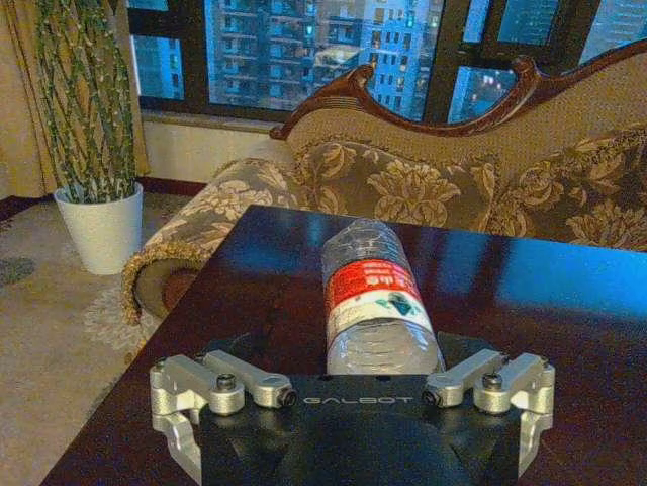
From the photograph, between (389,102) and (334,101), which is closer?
(334,101)

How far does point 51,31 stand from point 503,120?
60.99 inches

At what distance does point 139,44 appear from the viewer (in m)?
2.155

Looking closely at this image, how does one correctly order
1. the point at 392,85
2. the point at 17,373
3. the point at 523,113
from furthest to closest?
the point at 392,85, the point at 523,113, the point at 17,373

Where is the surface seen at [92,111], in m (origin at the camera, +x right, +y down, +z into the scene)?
(-0.839, -0.492, 1.440)

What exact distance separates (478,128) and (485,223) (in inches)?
14.85

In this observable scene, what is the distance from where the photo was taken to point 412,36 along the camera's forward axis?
2.032 metres

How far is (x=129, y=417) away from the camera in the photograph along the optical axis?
0.730 feet

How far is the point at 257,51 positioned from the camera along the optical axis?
212.9 centimetres

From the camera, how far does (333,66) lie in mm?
2134

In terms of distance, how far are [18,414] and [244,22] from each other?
1.947 metres

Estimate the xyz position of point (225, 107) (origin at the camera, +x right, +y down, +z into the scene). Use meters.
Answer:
(-0.561, -0.801, 2.285)

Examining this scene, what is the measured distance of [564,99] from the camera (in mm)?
1366

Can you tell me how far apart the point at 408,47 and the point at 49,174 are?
6.478 feet

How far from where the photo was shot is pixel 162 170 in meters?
2.429

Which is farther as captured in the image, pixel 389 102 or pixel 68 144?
pixel 389 102

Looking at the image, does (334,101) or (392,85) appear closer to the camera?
(334,101)

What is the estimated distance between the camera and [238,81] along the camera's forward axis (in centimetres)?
221.7

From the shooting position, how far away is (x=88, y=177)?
1.514m

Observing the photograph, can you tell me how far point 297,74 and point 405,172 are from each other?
1.180 metres

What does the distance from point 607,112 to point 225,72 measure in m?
1.803

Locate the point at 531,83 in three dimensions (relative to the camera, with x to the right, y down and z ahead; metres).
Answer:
(0.729, -0.574, 1.386)

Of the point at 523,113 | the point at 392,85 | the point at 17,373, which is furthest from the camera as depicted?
the point at 392,85
